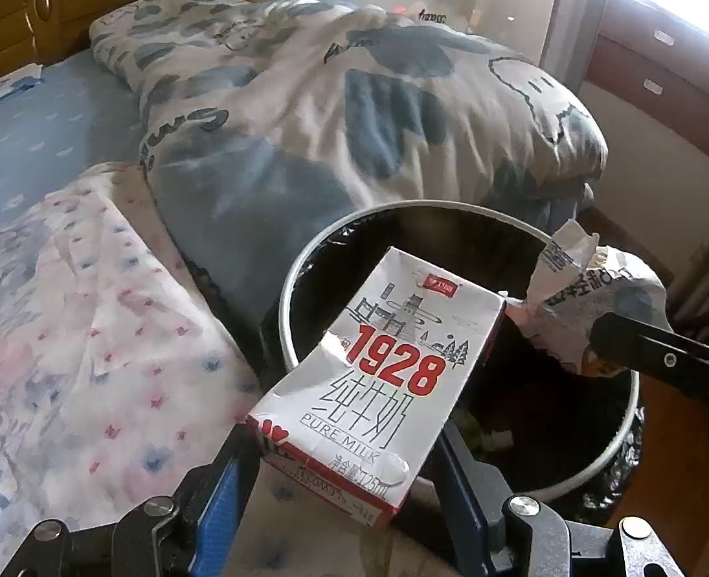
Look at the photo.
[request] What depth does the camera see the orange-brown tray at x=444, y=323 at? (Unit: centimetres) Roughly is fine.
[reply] I can't find the orange-brown tray in this picture.
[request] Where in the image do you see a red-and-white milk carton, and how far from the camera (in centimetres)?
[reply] x=378, y=382, 11 centimetres
